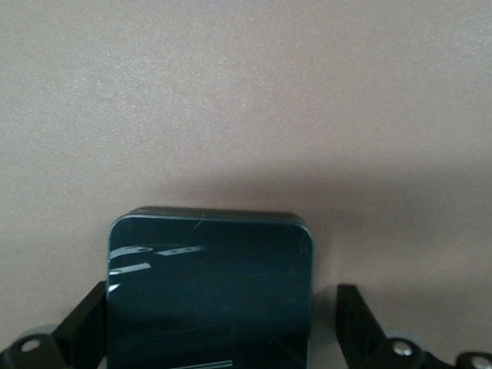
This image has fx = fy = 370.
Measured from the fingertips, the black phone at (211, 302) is 3cm away.
